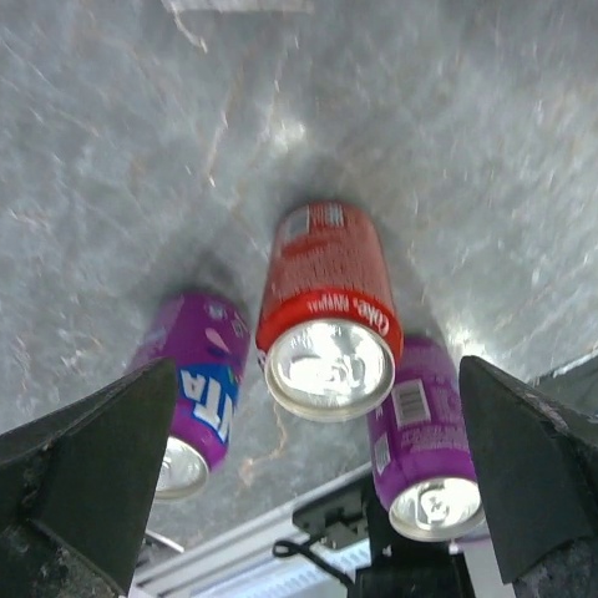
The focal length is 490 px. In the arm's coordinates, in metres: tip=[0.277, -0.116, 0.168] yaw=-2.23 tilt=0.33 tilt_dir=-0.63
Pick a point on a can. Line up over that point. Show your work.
Can: at (330, 336)
Where the gripper would land: (318, 249)
Offset right in the image ≈ 0.005 m
Offset up in the image ≈ -0.019 m
Image right, in the arm's axes = (cos(yaw), sin(yaw)) = (cos(-2.23), sin(-2.23)) = (-0.612, -0.790)
Image up, in the arm's axes = (-sin(yaw), cos(yaw)) = (0.790, -0.612)
Move = offset right × image right + offset up × image up = 0.005 × (-0.612, -0.790) + (-0.019) × (0.790, -0.612) = (-0.018, 0.008) m
Target = tip + move = (0.277, -0.116) + (-0.018, 0.008) = (0.259, -0.108) m
Length of the move = √((-0.018)² + 0.008²) = 0.01970 m
Lined up already (within 0.02 m)? 0.01970 < 0.02, so yes
